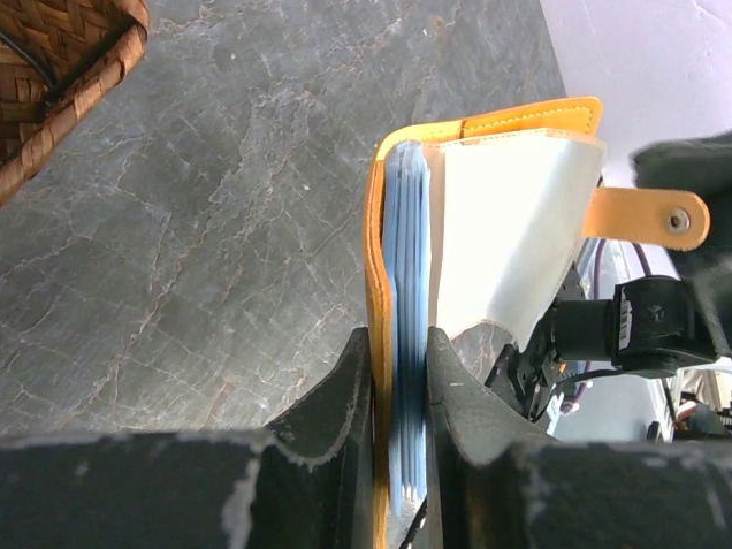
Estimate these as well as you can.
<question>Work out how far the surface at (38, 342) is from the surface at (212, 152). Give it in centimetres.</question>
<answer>Around 11.0 cm.</answer>
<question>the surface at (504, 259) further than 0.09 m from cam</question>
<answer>Yes.</answer>
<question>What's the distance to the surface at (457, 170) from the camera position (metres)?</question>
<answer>Around 0.156 m.</answer>
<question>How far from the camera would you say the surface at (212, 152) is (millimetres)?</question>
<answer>Around 245 mm.</answer>
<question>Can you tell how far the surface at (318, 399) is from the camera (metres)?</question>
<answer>Around 0.093 m.</answer>
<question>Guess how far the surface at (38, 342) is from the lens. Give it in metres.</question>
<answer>Around 0.189 m.</answer>
